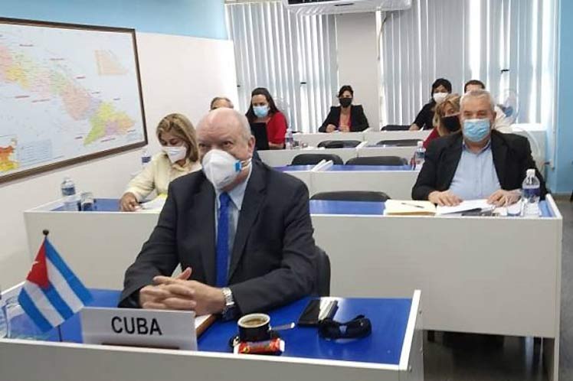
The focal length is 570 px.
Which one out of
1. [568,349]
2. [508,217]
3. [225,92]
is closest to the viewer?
[508,217]

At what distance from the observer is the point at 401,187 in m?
3.77

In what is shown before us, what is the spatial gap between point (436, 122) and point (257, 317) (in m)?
2.55

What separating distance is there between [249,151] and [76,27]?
325 centimetres

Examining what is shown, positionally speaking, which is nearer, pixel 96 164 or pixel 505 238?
pixel 505 238

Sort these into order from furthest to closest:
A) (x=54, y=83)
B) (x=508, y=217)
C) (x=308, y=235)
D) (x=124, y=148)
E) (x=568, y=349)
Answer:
(x=124, y=148) > (x=54, y=83) > (x=568, y=349) > (x=508, y=217) > (x=308, y=235)

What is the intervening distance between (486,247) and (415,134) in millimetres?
3239

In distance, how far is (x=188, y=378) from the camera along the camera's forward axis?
1306 mm

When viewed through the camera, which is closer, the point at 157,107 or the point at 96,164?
the point at 96,164

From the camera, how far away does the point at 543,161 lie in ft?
20.6

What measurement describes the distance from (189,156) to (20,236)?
59.2 inches

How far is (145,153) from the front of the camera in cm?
535

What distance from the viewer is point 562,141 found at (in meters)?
5.84

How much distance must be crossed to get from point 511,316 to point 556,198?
3.96 meters

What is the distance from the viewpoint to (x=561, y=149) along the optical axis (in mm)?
5887

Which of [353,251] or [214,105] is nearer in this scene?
[353,251]

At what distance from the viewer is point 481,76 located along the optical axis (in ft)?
22.9

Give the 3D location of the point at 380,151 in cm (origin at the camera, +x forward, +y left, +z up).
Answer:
(480, -80, 33)

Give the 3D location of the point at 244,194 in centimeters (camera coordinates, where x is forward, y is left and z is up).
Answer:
(189, 14, -1)

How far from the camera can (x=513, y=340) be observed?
121 inches

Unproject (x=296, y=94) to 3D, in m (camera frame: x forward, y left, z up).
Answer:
(7.73, -0.14, 1.31)

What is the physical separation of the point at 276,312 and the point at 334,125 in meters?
5.10

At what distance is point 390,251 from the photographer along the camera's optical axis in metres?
2.68
